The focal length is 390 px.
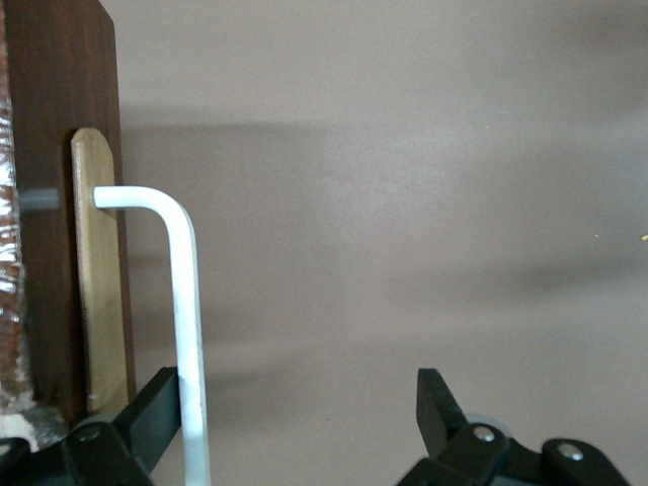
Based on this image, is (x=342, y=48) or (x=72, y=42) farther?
(x=342, y=48)

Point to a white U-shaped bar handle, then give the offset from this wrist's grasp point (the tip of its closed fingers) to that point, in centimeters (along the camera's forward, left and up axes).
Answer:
[187,324], offset (-2.7, 3.9, 3.5)

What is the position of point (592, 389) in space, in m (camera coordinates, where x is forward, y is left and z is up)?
(0.327, -0.223, -0.119)

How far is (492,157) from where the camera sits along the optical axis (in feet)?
1.04

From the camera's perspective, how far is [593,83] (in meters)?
0.33

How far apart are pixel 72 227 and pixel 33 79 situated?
1.88 inches

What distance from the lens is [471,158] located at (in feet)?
1.03

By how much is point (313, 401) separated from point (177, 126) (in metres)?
0.23

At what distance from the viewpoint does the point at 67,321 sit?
0.427 ft

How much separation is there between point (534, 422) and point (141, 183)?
362mm

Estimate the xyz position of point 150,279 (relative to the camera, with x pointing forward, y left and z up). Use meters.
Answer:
(0.284, 0.129, -0.024)

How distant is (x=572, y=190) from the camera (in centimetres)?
32.6

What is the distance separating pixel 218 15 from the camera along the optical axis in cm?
29.1

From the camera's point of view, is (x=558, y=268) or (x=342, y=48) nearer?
(x=342, y=48)

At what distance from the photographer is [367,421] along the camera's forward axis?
0.30 meters

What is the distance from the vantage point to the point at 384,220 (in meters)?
0.31

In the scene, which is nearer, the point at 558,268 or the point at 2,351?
the point at 2,351
